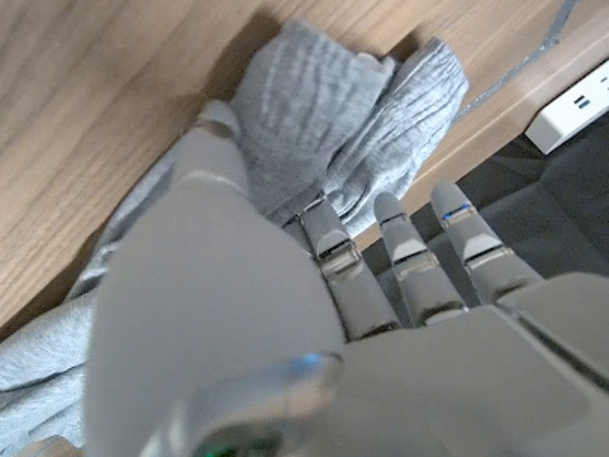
Prompt: If I drew a straight line from the spot at column 587, row 145 to the spot at column 530, row 197, how long would it be in mm? A rough figure will do. Write numbers in words.
Response: ninety-six millimetres

Prompt: What is the distance between the camera and the spot at column 600, row 263 in mm? A rough figure will do. Write numbers in words.
Response: four hundred eighty-two millimetres

Prompt: So how far is the spot at column 516, row 227 from the spot at column 566, row 244 in mm? A rough figure will do. Write numbers in words.
Response: sixty-four millimetres

Prompt: what depth is the spot at column 530, row 197 at
[mm] A rough figure will do. Write numbers in words.
Response: five hundred twenty-three millimetres

Prompt: What's the z-distance of the spot at column 594, row 217 from the camera in mm? A rough figure will do. Write numbers in words.
Response: four hundred ninety-four millimetres

Prompt: Find the depth of the spot at column 587, row 145. [mm] A rough figure will do. Write numbers in words.
Response: five hundred eleven millimetres

